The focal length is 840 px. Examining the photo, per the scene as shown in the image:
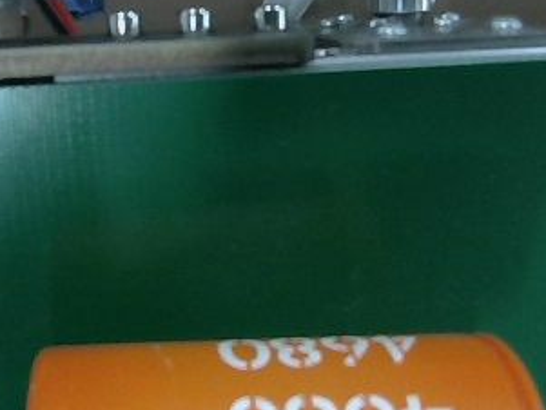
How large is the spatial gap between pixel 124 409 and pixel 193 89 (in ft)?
0.200

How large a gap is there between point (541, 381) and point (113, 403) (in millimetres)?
108

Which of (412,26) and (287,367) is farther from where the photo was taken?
(412,26)

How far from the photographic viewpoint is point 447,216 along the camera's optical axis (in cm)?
17.8

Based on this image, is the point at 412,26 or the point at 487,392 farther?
the point at 412,26

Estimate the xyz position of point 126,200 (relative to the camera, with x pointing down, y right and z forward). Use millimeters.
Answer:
(-1, -28, 161)

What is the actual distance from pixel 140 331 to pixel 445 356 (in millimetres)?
62

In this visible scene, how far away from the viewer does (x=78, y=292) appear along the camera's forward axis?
0.164 metres

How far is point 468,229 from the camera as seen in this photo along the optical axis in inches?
7.08

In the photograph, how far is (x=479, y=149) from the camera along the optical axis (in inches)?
6.88

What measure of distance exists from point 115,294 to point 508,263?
3.29 inches

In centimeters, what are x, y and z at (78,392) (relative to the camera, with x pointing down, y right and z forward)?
(2.9, -3.0, 12.8)

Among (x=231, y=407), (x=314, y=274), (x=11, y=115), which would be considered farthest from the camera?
(x=314, y=274)

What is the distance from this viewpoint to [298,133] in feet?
0.541

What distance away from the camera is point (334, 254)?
0.174 meters

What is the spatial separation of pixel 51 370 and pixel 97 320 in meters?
0.035

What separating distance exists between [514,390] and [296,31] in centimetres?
7.5

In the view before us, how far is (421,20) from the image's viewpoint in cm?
19.5

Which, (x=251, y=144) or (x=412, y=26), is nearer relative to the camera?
(x=251, y=144)

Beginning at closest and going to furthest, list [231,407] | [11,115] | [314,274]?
[231,407], [11,115], [314,274]

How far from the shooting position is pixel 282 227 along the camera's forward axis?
0.170 metres

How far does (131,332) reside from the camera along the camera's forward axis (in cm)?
16.9

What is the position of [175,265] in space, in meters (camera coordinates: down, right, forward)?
(0.012, -0.020, 0.167)
